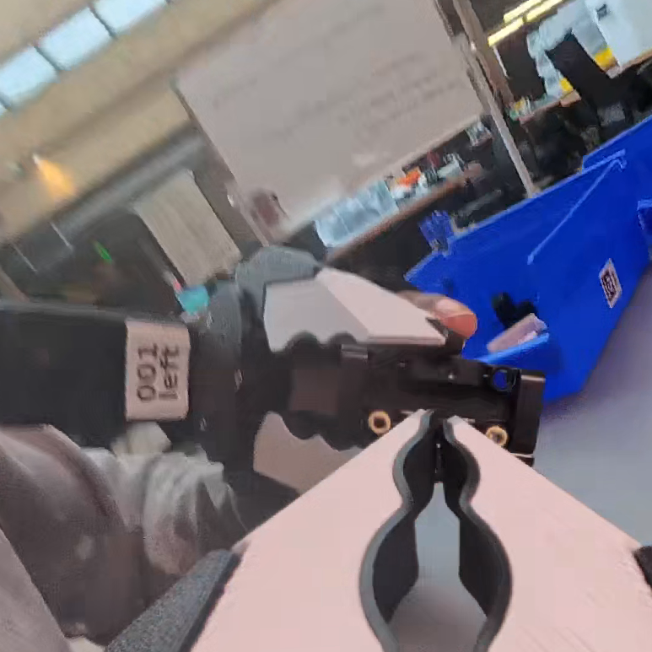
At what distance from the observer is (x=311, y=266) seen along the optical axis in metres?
0.236

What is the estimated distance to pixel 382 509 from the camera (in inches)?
3.92

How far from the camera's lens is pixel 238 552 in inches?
3.72

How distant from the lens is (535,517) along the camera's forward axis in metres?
0.094
